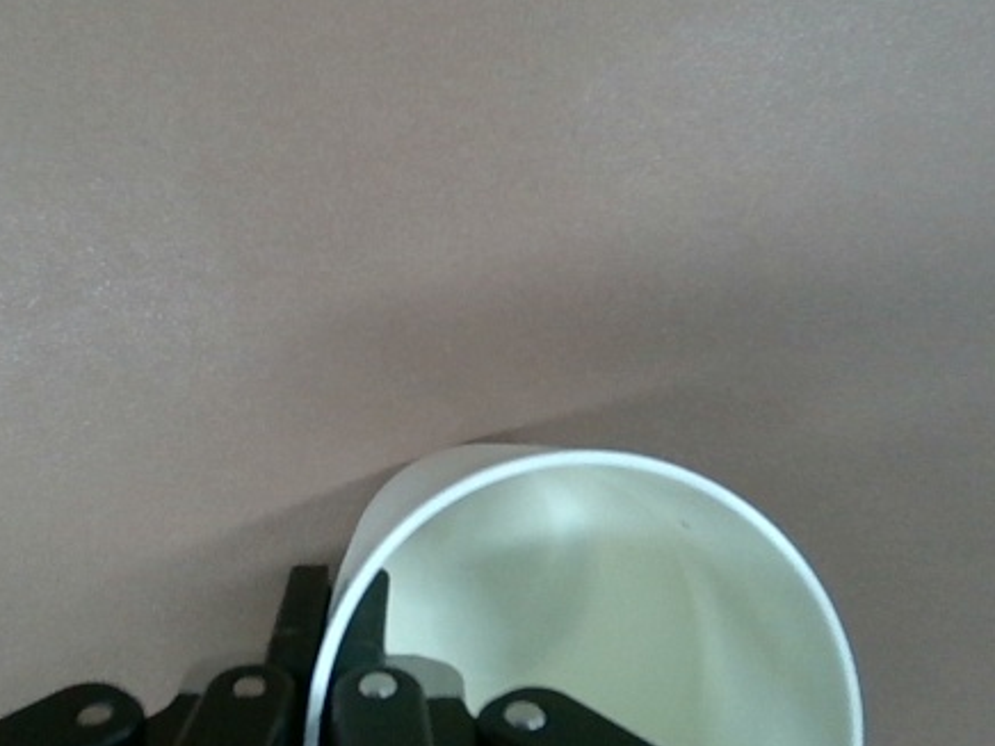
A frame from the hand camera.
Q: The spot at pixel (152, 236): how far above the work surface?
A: approx. 0.0 cm
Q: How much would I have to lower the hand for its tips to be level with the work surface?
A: approx. 3.8 cm
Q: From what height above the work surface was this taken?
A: approx. 20.3 cm
